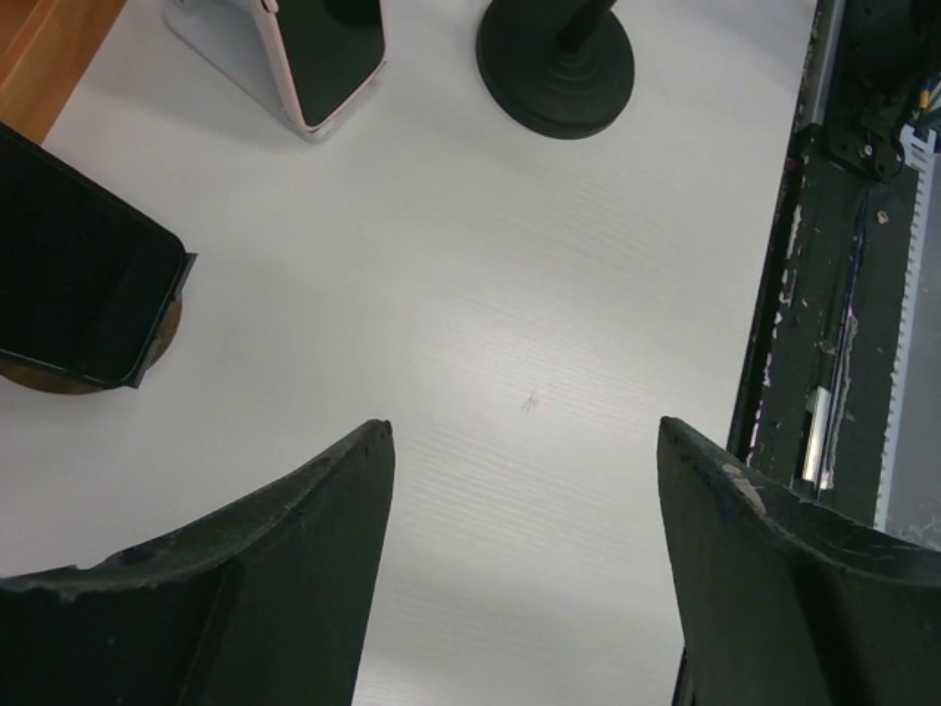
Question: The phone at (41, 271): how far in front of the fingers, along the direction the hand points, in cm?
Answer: Roughly 9.5 centimeters.

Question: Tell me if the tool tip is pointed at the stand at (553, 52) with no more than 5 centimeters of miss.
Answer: Nope.

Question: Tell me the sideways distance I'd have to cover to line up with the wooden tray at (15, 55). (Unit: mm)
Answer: Probably 229 millimeters left.

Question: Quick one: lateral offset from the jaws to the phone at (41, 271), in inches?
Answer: Estimate: 7.1 inches left.

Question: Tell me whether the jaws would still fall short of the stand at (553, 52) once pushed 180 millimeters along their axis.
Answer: Yep.

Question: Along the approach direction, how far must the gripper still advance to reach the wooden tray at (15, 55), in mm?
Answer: Something like 207 millimeters.

